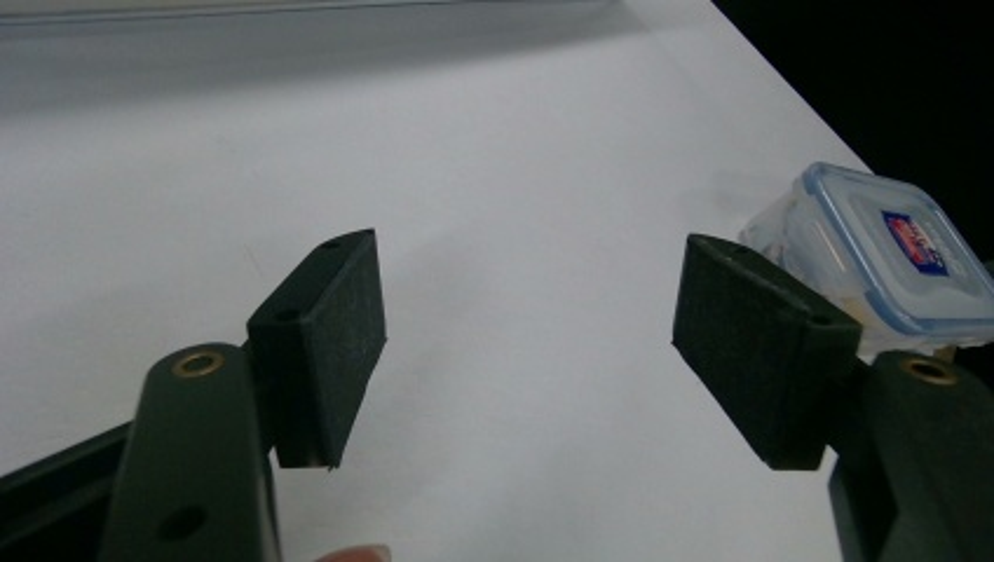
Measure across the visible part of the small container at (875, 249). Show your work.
Physical size ≈ 11.0 cm
Edges: (795, 181), (968, 345)
Apparent size = √((968 − 795)² + (345 − 181)²) = 238 px
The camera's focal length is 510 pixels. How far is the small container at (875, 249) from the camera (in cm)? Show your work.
Distance from the camera = focal length × physical size ÷ apparent size = 510 × 11.0 ÷ 238 = 23.6 cm
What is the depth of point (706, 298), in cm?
10.0
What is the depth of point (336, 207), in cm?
17.7
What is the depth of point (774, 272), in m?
0.09
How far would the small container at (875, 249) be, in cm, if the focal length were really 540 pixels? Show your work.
Distance from the camera = focal length × physical size ÷ apparent size = 540 × 11.0 ÷ 238 = 25.0 cm
